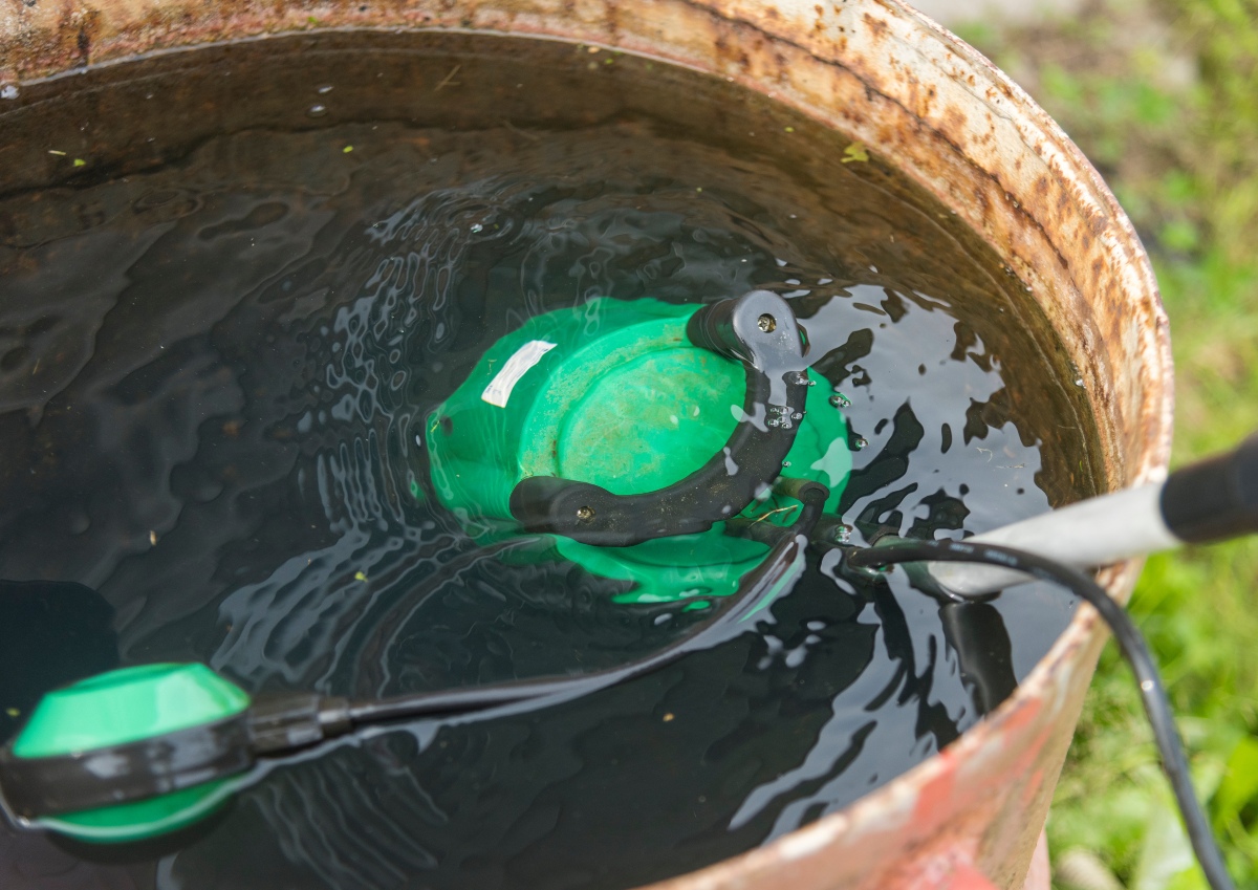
Query: What's the z-distance of the green pump housing seen at (619, 437) from the camera?
Result: 52.0 centimeters.
Query: Straight-line distance, the black rubber bracket seen at (725, 469) to the green pump housing seen at (619, 437)?
Result: 5.5 centimeters.
